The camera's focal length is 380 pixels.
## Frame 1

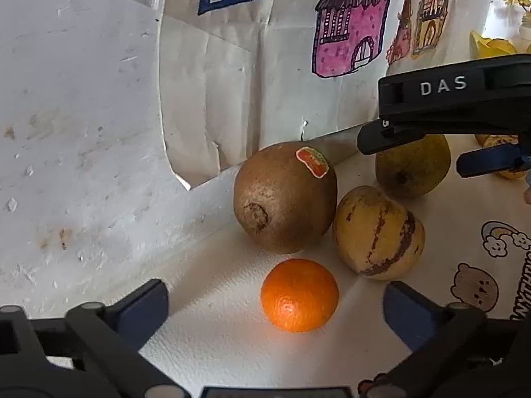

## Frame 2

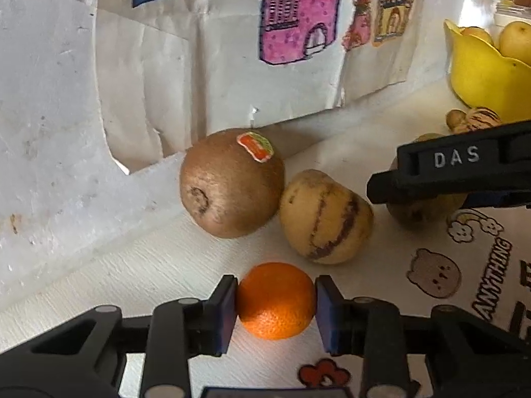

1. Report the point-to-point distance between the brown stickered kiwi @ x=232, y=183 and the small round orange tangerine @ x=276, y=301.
about 6.6 centimetres
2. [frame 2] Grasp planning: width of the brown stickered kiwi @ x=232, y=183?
about 5.6 centimetres
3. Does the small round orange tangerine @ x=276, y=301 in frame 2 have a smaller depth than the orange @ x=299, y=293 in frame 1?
yep
